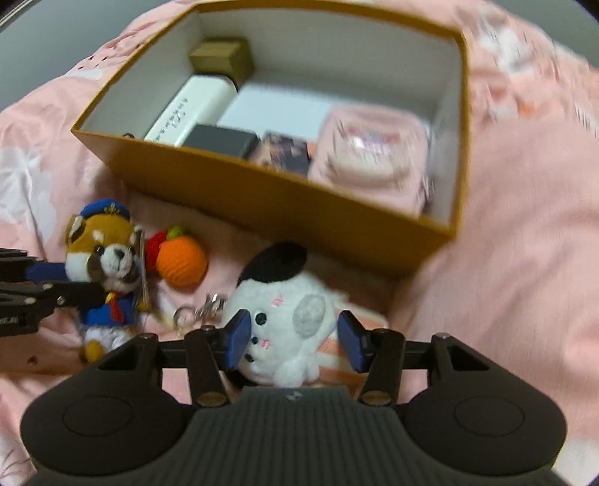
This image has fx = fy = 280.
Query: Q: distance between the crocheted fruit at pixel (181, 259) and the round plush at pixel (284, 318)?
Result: 11.3 centimeters.
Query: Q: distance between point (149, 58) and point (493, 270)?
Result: 35.4 centimeters.
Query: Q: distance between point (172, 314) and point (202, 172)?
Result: 13.0 centimeters.
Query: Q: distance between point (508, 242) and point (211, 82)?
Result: 33.5 centimeters.
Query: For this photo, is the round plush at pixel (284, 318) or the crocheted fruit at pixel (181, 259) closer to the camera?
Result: The round plush.
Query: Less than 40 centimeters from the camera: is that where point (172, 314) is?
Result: Yes.
